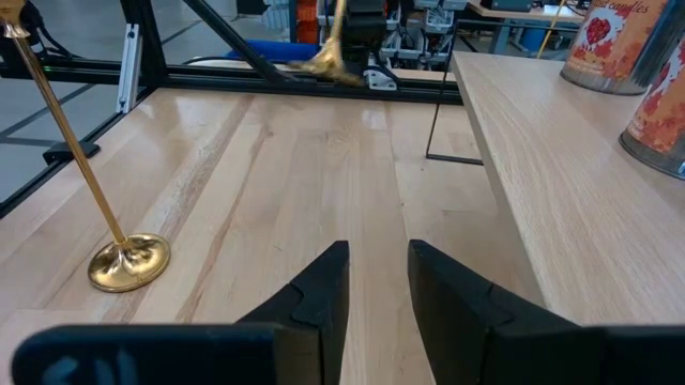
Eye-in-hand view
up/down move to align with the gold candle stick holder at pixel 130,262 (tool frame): 0.107 metres down.
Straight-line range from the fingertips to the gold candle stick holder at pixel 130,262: 0.283 metres.
